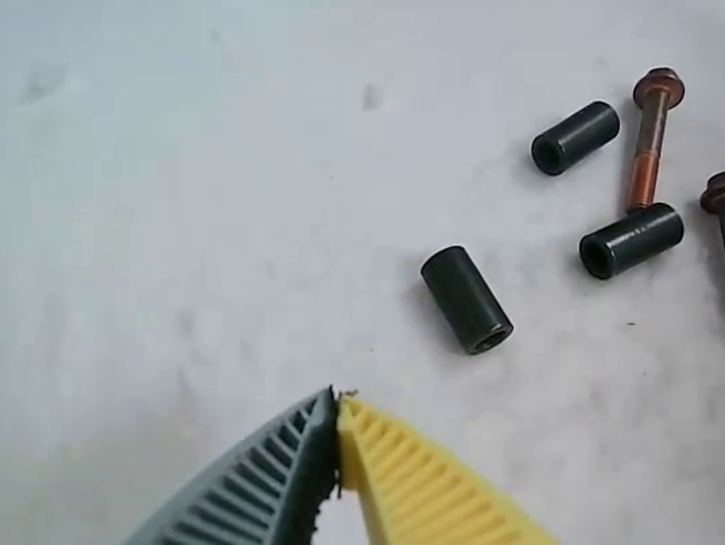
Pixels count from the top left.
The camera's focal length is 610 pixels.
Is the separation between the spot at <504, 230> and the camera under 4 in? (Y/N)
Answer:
N
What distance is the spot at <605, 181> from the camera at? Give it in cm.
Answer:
about 25.1 cm
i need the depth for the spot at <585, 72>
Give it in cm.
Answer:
about 28.7 cm
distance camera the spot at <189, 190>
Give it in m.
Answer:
about 0.241 m
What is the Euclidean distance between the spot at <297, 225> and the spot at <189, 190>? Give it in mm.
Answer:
about 46 mm
